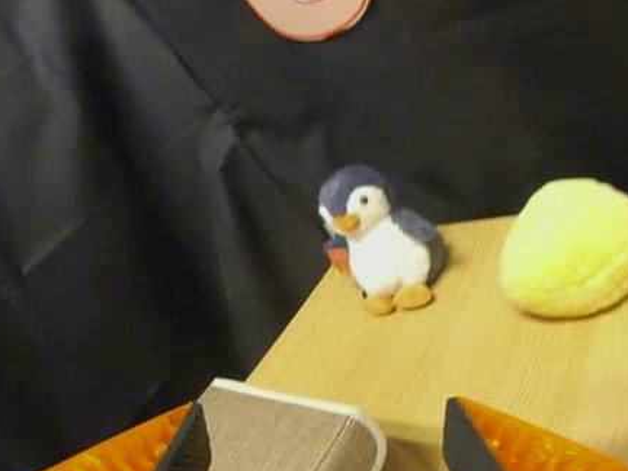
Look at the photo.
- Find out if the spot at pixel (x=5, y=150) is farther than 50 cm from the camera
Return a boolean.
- True
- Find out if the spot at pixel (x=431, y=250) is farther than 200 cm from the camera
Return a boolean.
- False
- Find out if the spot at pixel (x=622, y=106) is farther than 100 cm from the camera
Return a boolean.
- False
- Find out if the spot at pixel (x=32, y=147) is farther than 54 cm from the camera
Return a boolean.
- True
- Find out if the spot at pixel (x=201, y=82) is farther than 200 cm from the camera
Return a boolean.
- False
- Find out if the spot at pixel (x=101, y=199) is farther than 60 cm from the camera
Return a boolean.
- True
